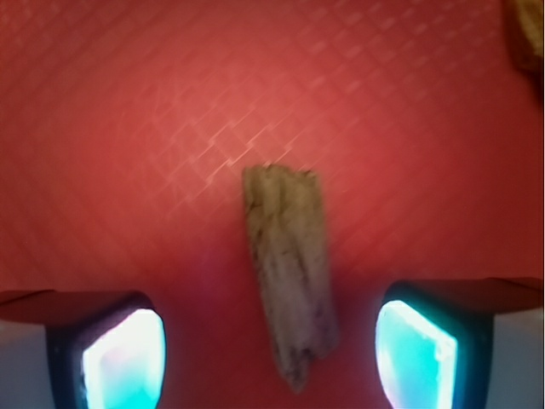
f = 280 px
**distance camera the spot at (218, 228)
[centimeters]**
8.9

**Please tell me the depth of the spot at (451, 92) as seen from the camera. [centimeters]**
9.2

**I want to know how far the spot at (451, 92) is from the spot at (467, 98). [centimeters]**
0.6

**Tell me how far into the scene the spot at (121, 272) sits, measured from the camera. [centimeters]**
8.8

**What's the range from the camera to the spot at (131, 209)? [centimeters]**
8.8

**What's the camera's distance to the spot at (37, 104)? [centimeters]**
8.5

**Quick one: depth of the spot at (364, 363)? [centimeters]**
9.3

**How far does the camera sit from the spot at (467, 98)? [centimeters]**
9.3

